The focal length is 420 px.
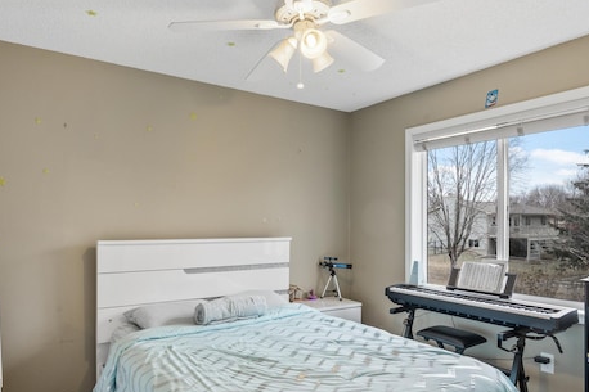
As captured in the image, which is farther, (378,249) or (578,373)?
(378,249)

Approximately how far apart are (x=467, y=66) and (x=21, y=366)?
387cm

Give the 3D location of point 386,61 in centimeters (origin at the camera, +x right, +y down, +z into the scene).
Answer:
(67, -98, 319)

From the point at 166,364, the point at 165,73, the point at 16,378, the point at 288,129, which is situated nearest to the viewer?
the point at 166,364

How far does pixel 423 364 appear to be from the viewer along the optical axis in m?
2.11

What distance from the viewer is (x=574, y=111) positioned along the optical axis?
2927mm

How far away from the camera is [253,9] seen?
2.40 metres

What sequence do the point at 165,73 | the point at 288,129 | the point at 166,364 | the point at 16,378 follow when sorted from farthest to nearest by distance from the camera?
the point at 288,129
the point at 165,73
the point at 16,378
the point at 166,364

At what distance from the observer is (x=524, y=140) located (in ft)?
10.9

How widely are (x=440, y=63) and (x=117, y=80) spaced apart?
2433mm

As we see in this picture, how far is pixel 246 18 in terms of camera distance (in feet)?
8.29

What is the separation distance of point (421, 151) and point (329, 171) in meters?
0.95

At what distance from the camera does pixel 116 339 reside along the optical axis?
2.74 meters

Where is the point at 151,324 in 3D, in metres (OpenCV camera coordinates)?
(-0.95, 0.85, 2.72)

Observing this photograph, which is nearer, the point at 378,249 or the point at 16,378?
the point at 16,378

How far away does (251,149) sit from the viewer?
3893 millimetres

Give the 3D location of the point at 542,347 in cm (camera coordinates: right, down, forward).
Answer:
(172, 106, 295)

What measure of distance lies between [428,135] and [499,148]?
591 mm

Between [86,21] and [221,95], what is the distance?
1.33 m

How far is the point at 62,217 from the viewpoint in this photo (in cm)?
295

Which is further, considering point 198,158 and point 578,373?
point 198,158

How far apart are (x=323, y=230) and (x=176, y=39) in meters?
2.33

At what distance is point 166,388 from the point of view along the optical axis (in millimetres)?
1832
